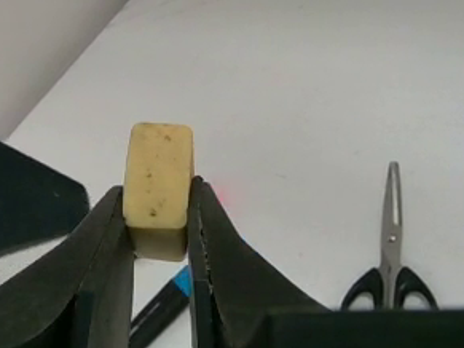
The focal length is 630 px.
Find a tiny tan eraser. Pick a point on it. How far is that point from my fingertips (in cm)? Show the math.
Where the fingertips would meet: at (162, 197), depth ~ 14.9 cm
Tiny tan eraser: at (161, 160), depth ~ 12.7 cm
Ahead = object depth - fingertip depth = 12.7 - 14.9 = -2.2 cm
Right of the fingertips ~ 0.1 cm
Down from the fingertips ~ -1.0 cm
Straight-line distance = sqrt(ahead**2 + right**2 + down**2) = sqrt((-2.2)**2 + 0.1**2 + (-1.0)**2) = 2.4 cm
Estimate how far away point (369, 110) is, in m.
0.545
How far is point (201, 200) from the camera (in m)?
0.128
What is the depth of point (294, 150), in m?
0.555
